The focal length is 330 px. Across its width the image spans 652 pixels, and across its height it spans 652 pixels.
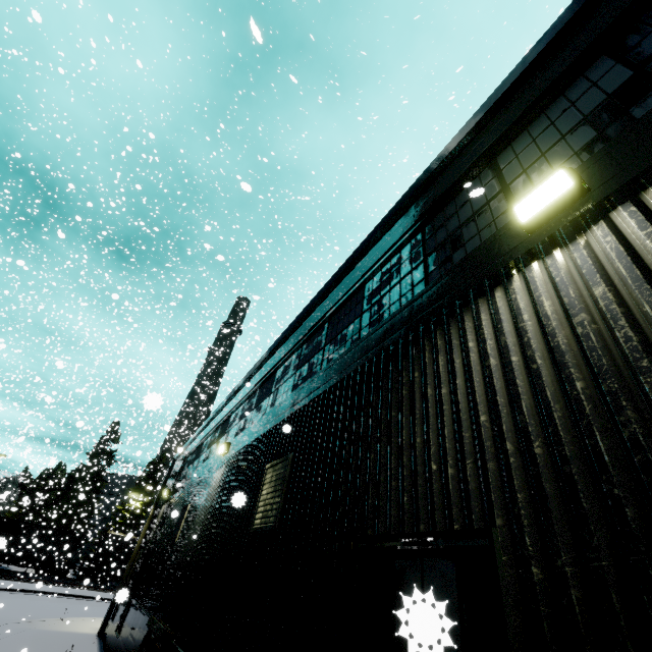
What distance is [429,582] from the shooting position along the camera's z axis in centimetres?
235

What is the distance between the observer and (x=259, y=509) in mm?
5180

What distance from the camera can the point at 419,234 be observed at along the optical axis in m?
4.86

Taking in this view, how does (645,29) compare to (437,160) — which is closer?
(645,29)

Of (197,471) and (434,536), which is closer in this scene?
(434,536)

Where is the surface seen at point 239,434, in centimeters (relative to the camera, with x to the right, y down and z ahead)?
(-225, 283, 852)

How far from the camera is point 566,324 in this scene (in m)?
2.13

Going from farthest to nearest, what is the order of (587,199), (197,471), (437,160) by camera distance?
(197,471), (437,160), (587,199)

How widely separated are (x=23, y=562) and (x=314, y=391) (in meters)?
46.7

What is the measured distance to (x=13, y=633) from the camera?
41.0ft

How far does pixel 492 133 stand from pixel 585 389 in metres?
3.49

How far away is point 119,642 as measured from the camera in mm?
10453

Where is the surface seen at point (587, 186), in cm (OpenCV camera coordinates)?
(193, -103, 241)

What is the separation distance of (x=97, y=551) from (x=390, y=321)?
50149 millimetres

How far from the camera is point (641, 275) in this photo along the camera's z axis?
1873 mm

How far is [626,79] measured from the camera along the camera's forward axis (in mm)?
2764

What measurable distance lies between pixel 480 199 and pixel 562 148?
0.92 metres

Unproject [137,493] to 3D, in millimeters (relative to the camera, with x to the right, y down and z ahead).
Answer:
(-26503, 23502, 45719)

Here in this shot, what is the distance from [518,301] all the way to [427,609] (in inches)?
85.9

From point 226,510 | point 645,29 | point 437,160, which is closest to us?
point 645,29

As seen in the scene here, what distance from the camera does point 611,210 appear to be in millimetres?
2203

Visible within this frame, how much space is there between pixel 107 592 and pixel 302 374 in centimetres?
4324

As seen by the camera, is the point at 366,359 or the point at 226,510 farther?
the point at 226,510
